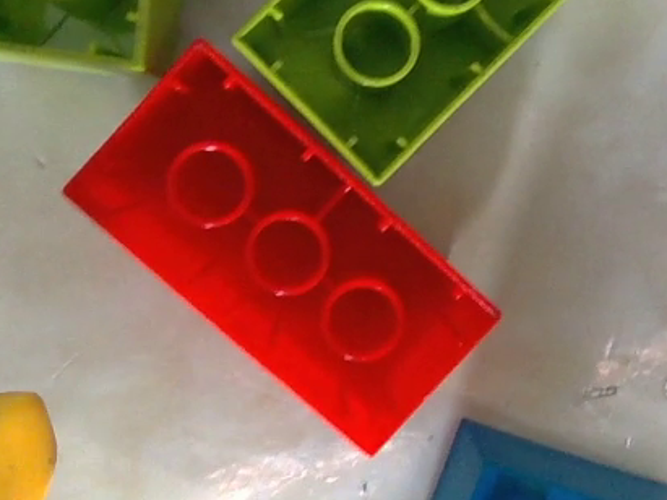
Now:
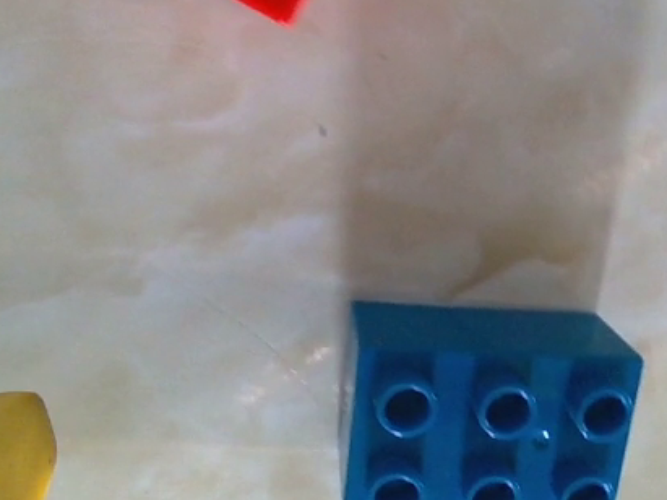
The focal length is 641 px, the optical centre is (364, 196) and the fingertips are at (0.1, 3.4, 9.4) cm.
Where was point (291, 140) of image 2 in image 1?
[335, 488]
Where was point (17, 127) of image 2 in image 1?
[107, 425]
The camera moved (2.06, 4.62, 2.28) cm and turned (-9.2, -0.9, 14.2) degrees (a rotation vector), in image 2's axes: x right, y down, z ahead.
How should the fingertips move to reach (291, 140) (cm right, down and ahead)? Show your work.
Match in image 1: (335, 488)
Lens distortion: small
Without the rotation = (335, 488) rotated by (9.2, 0.9, -14.2) degrees = (403, 369)
Parallax in y = 369 - 140 = 229 px
Pixels from centre = 369 - 196 = 173 px
Depth = (focal length * move down - pixels from centre * move ahead) / parallax = (641 * 4.62 - 173 * 2.28) / 229 = (2961.42 - 394.44) / 229 = 2566.98 / 229 = 11.2 cm
Right of the camera = (x - centre x) * depth / focal length = (291 - 364) * 11.2 / 641 = -1.3 cm
Down from the camera = (y - centre y) * depth / focal length = (140 - 196) * 11.2 / 641 = -1.0 cm
From the fingertips = (right, down, depth) - fingertips = (-1.3, -1.0, 11.2) - (0.1, 3.4, 9.4) = (-1.4, -4.4, 1.8) cm
Between the fingers? no
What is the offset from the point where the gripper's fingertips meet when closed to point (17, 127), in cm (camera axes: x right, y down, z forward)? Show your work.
Match in image 1: (107, 425)
Lens distortion: small
Without the rotation = (107, 425) rotated by (9.2, 0.9, -14.2) degrees = (179, 365)
Parallax in y = 365 - 127 = 238 px
Pixels from centre = 365 - 196 = 169 px
Depth = (focal length * move down - pixels from centre * move ahead) / parallax = (641 * 4.62 - 169 * 2.28) / 238 = (2961.42 - 385.32) / 238 = 2576.1 / 238 = 10.8 cm
Right of the camera = (x - centre x) * depth / focal length = (17 - 364) * 10.8 / 641 = -5.8 cm
Down from the camera = (y - centre y) * depth / focal length = (127 - 196) * 10.8 / 641 = -1.2 cm
From the fingertips = (right, down, depth) - fingertips = (-5.8, -1.2, 10.8) - (0.1, 3.4, 9.4) = (-5.9, -4.6, 1.4) cm
Between the fingers? no
